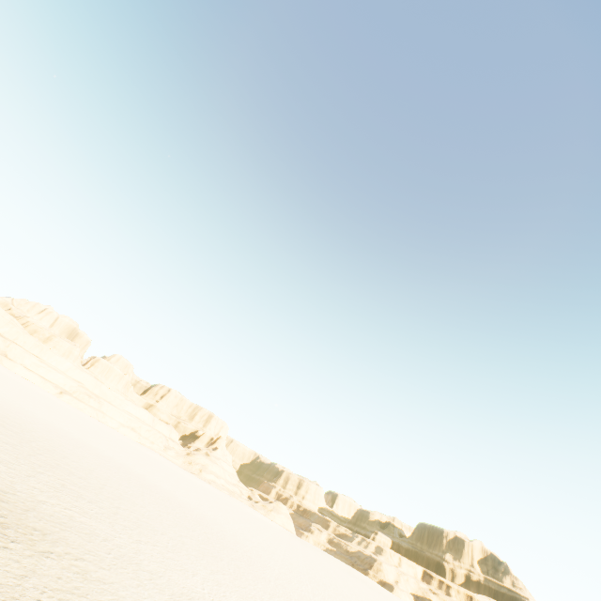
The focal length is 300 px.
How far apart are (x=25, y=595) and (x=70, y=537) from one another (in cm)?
375

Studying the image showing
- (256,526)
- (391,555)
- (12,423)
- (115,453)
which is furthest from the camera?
(391,555)

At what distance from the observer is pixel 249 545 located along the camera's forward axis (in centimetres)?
2500

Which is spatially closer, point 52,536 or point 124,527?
point 52,536

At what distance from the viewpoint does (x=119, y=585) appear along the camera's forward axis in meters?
7.54

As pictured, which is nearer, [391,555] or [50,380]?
[50,380]

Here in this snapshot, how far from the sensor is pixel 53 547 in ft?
24.5

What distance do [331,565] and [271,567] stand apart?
45589mm

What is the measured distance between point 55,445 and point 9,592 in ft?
60.1

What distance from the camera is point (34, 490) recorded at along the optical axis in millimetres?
10281

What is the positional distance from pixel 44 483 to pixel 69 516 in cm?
277

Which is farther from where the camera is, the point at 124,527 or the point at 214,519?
the point at 214,519

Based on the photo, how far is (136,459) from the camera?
40406mm

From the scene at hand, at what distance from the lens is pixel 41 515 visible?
29.0ft

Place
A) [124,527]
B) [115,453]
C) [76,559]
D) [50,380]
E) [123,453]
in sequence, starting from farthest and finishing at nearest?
[50,380] → [123,453] → [115,453] → [124,527] → [76,559]

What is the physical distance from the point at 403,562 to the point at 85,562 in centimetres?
9673

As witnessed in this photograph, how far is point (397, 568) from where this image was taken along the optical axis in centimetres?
7425

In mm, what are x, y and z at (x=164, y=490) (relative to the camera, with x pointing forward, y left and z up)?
(27625, 12474, -17481)

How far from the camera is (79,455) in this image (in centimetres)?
2061

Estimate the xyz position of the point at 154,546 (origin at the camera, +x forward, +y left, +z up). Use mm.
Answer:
(11750, 5710, -9602)

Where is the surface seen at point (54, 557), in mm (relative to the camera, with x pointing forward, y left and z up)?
(7113, 5813, -6080)

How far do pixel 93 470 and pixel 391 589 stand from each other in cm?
7580

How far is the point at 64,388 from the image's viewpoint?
242ft
